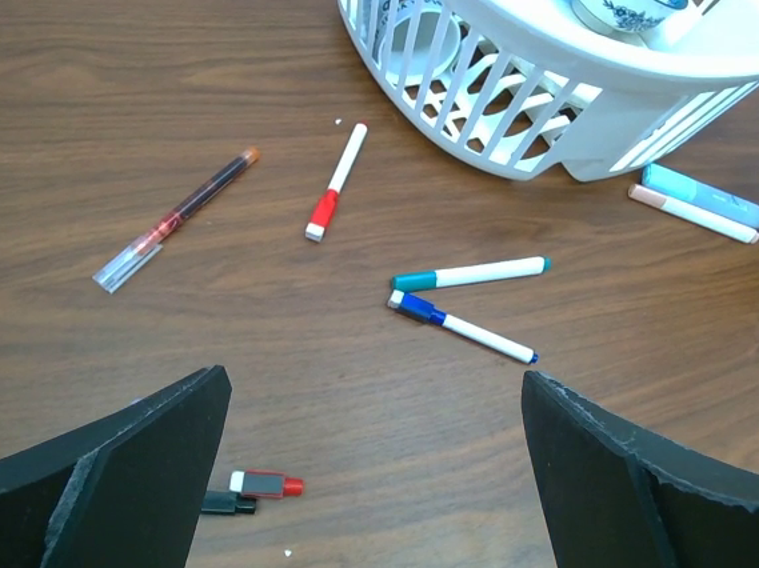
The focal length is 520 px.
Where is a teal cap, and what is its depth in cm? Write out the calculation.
Position in the image: (424, 280)
Endpoints: (391, 284), (437, 279)
Apparent size = √((437 - 391)² + (284 - 279)²) = 46 px
Real size ≈ 3.3 cm
Depth = focal length · real size / apparent size = 520 · 3.3 / 46 = 37.3 cm
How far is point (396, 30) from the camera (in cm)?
38.4
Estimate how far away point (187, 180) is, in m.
0.366
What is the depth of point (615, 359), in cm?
38.5
